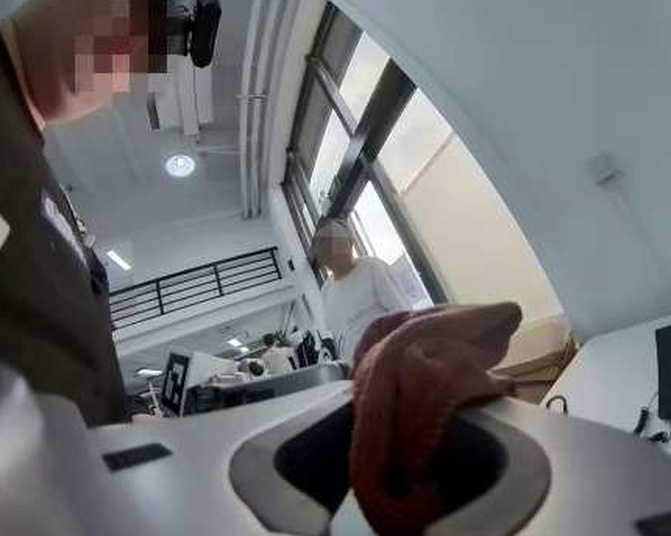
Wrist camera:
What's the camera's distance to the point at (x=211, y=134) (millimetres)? 3808 millimetres
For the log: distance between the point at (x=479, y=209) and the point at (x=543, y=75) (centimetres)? 79.9 centimetres
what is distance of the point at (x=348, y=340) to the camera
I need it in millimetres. 1016 millimetres
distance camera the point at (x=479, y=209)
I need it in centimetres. 116.7 centimetres
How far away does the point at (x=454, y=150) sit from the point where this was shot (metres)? 1.208 metres
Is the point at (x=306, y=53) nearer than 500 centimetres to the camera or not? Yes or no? Yes
